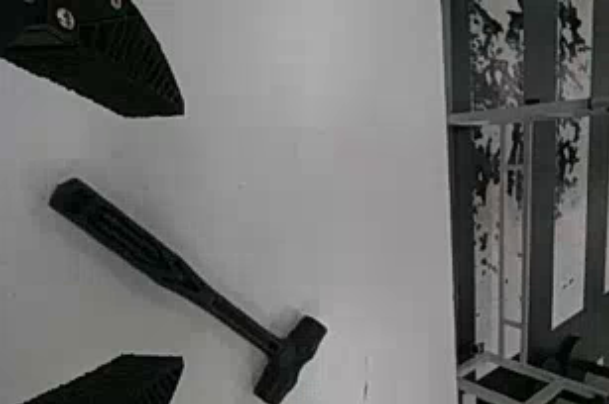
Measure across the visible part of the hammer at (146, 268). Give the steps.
Actual size ≈ 19.6 cm
Opposite edges: (51, 207), (301, 368)
Apparent size = sqrt((301 - 51)^2 + (368 - 207)^2) = 297 px
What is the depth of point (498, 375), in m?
2.069
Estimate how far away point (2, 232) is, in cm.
22.1
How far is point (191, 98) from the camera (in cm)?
27.6
